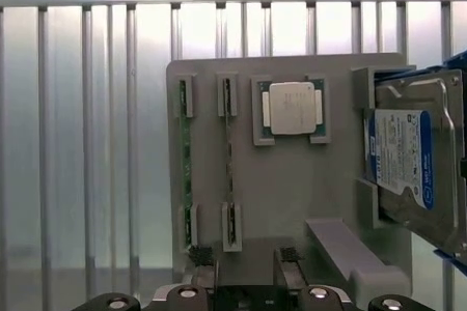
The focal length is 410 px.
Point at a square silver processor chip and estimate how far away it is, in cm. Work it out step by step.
Pixel: (292, 97)
Edge pixels: (291, 82), (294, 133)
Apparent size = √((294 - 291)² + (133 - 82)²) = 51 px
Actual size ≈ 4.3 cm
Depth = focal length · actual size / apparent size = 410 · 4.3 / 51 = 34.6 cm
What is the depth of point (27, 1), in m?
0.361
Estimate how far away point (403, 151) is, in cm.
27.2
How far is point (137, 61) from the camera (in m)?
0.361
